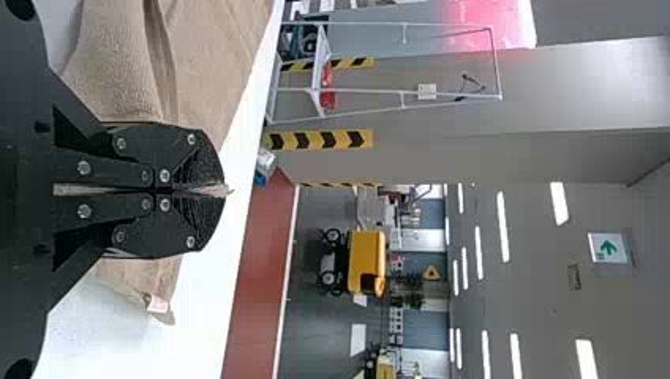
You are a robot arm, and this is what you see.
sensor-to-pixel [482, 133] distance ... 2.1 metres
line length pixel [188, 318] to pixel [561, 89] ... 2.4 metres
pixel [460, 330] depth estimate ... 10.8 metres
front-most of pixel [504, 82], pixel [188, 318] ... Pixel [188, 318]
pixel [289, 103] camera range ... 2.5 metres
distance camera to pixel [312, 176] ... 2.9 metres
